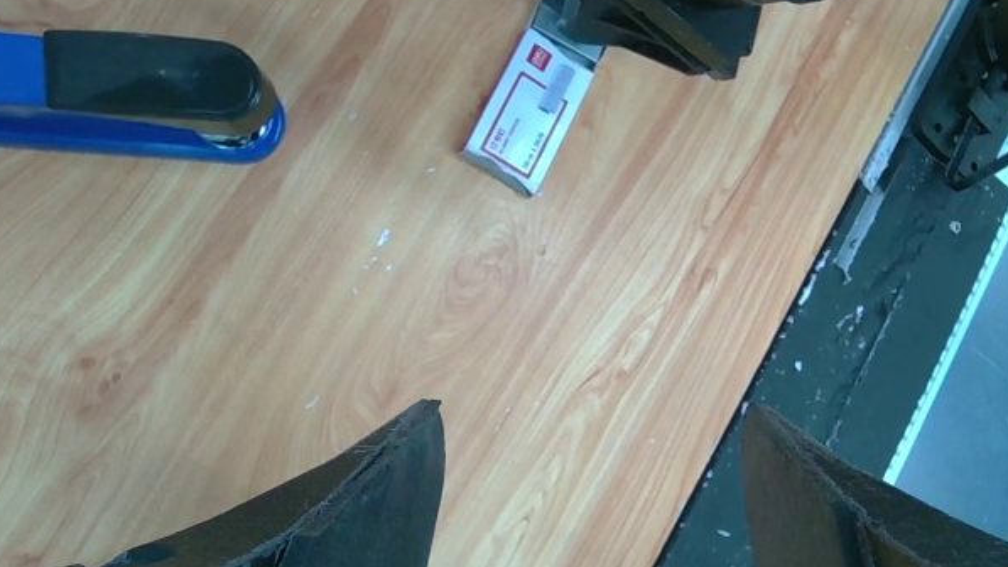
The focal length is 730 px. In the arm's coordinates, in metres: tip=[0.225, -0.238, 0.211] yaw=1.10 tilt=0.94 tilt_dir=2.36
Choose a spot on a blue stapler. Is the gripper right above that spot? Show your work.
Blue stapler: at (70, 90)
Spot straight below the gripper: (419, 361)
Gap right in the image ≈ -0.123 m
Gap up in the image ≈ 0.091 m
Image right, in the arm's axes = (cos(yaw), sin(yaw)) = (cos(1.10), sin(1.10)) = (0.454, 0.891)
Image up, in the arm's axes = (-sin(yaw), cos(yaw)) = (-0.891, 0.454)
Move = gap right · image right + gap up · image up = -0.123 · (0.454, 0.891) + 0.091 · (-0.891, 0.454) = (-0.137, -0.068) m
Target = tip + move = (0.225, -0.238) + (-0.137, -0.068) = (0.088, -0.306) m
Length of the move = √((-0.137)² + (-0.068)²) = 0.153 m
Lined up (within 0.02 m)? 0.153 ≥ 0.02, so no
